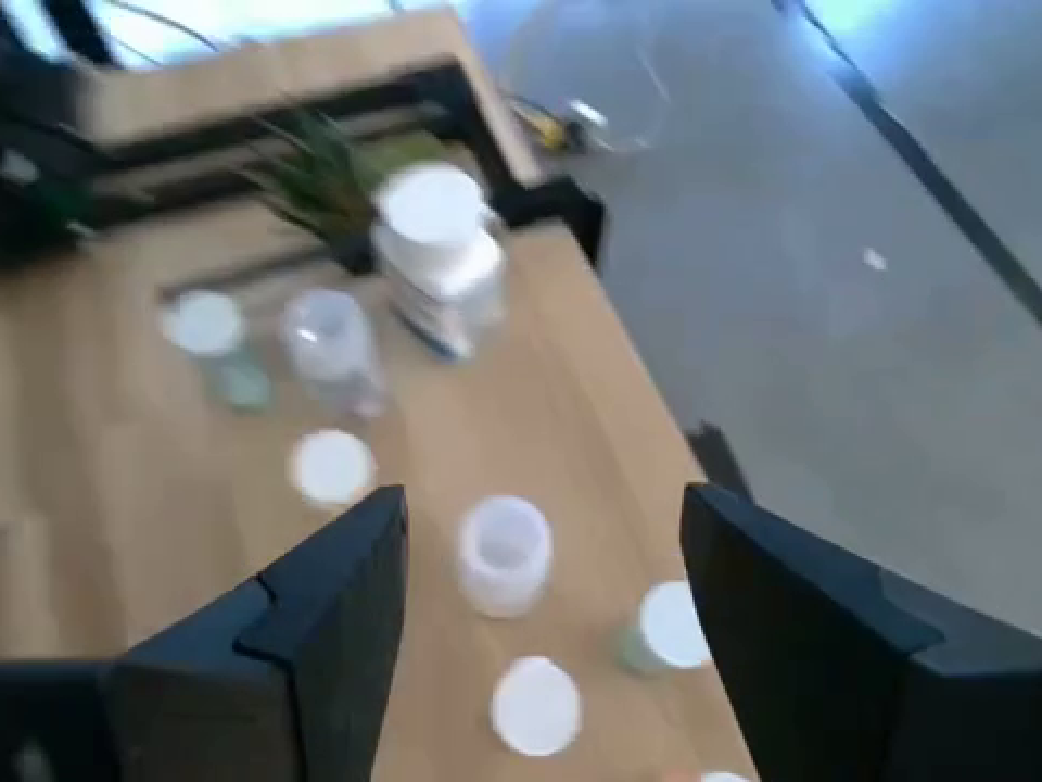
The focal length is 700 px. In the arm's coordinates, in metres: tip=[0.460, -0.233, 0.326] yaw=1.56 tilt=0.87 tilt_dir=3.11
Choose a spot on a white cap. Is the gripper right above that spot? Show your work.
White cap: pixel (535, 707)
Going straight down, the gripper lands at: (505, 678)
Offset right in the image ≈ 0.006 m
Offset up in the image ≈ -0.016 m
Image right, in the arm's axes = (cos(yaw), sin(yaw)) = (cos(1.56), sin(1.56)) = (0.011, 1.000)
Image up, in the arm's axes = (-sin(yaw), cos(yaw)) = (-1.000, 0.011)
Move = offset right · image right + offset up · image up = 0.006 · (0.011, 1.000) + (-0.016) · (-1.000, 0.011) = (0.016, 0.006) m
Target = tip + move = (0.460, -0.233) + (0.016, 0.006) = (0.476, -0.227) m
Distance to move = √(0.016² + 0.006²) = 0.017 m
Lined up (within 0.02 m)? 0.017 < 0.02, so yes
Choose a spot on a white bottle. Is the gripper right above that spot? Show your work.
White bottle: pixel (439, 250)
Going straight down, the gripper lands at: (505, 678)
Offset right in the image ≈ -0.028 m
Offset up in the image ≈ 0.144 m
Image right, in the arm's axes = (cos(yaw), sin(yaw)) = (cos(1.56), sin(1.56)) = (0.011, 1.000)
Image up, in the arm's axes = (-sin(yaw), cos(yaw)) = (-1.000, 0.011)
Move = offset right · image right + offset up · image up = -0.028 · (0.011, 1.000) + 0.144 · (-1.000, 0.011) = (-0.144, -0.026) m
Target = tip + move = (0.460, -0.233) + (-0.144, -0.026) = (0.316, -0.259) m
Distance to move = √((-0.144)² + (-0.026)²) = 0.146 m
Lined up (within 0.02 m)? 0.146 ≥ 0.02, so no
